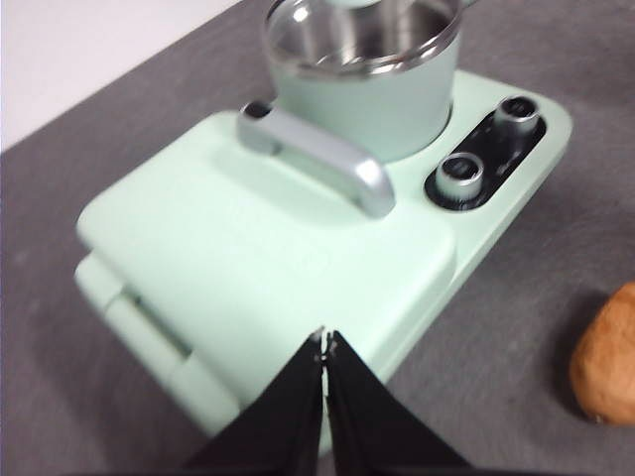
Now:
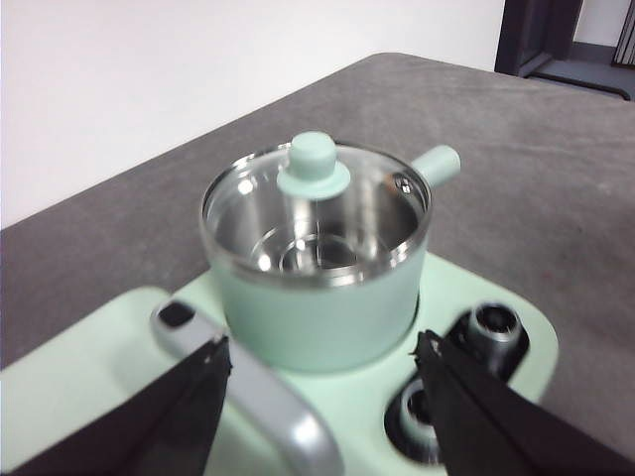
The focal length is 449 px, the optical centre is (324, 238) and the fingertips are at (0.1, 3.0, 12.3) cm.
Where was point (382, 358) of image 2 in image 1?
[421, 150]
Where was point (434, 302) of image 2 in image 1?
[464, 109]
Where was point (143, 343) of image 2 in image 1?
[231, 146]
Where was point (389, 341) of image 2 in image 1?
[426, 134]
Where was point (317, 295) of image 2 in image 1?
[366, 81]
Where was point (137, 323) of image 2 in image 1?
[223, 133]
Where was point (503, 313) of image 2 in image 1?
[525, 102]
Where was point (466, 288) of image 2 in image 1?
[493, 92]
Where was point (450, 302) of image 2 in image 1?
[479, 106]
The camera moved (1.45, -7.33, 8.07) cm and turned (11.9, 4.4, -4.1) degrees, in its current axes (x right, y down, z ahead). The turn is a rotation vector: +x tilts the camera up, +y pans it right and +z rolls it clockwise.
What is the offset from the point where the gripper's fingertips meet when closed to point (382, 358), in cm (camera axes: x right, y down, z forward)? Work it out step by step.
In image 1: (421, 150)
Lens distortion: small
Corrected for the turn = (421, 150) rotated by (-11.9, -4.4, 4.1) degrees = (387, 251)
Disparity in y = 251 - 358 = -107 px
Pixels from centre = 251 - 238 = 13 px
Depth = (focal length * move down - pixels from centre * move ahead) / disparity = (449 * (-7.33) - 13 * 8.07) / (-107) = (-3291.17 - 104.91) / (-107) = -3396.08 / (-107) = 31.7 cm
Right of the camera = (x - centre x) * depth / focal length = (382 - 324) * 31.7 / 449 = 4.1 cm
Down from the camera = (y - centre y) * depth / focal length = (358 - 238) * 31.7 / 449 = 8.5 cm
From the fingertips = (right, down, depth) - fingertips = (4.1, 8.5, 31.7) - (0.1, 3.0, 12.3) = (4.0, 5.5, 19.4) cm
Is that point where the fingertips would close? no
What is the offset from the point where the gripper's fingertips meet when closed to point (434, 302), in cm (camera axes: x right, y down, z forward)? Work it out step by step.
In image 1: (464, 109)
Lens distortion: small
Corrected for the turn = (464, 109) rotated by (-11.9, -4.4, 4.1) degrees = (428, 216)
Disparity in y = 216 - 302 = -86 px
Pixels from centre = 216 - 238 = -22 px
Depth = (focal length * move down - pixels from centre * move ahead) / disparity = (449 * (-7.33) - (-22) * 8.07) / (-86) = (-3291.17 - (-177.54)) / (-86) = -3113.63 / (-86) = 36.2 cm
Right of the camera = (x - centre x) * depth / focal length = (434 - 324) * 36.2 / 449 = 8.9 cm
Down from the camera = (y - centre y) * depth / focal length = (302 - 238) * 36.2 / 449 = 5.2 cm
From the fingertips = (right, down, depth) - fingertips = (8.9, 5.2, 36.2) - (0.1, 3.0, 12.3) = (8.8, 2.2, 23.9) cm
Is that point where the fingertips would close? no
